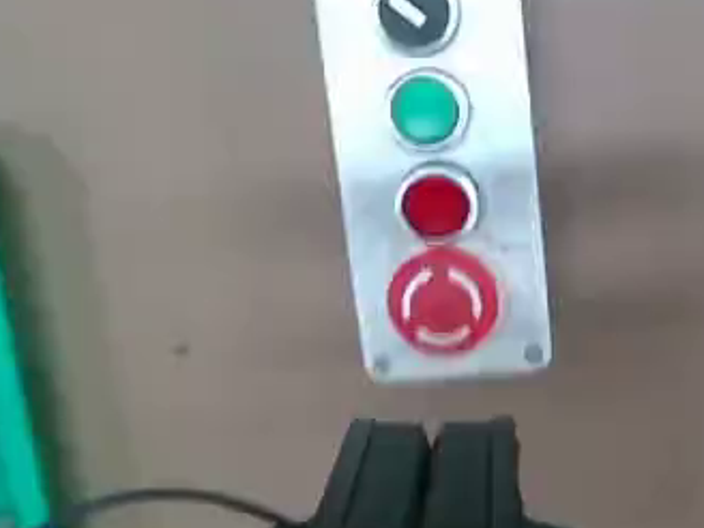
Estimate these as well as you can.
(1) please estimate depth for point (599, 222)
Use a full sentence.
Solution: Point (599, 222) lies at roughly 35.2 cm from the camera.
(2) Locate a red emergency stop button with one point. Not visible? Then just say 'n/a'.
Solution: (441, 301)
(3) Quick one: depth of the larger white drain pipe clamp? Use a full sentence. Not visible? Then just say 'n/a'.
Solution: n/a
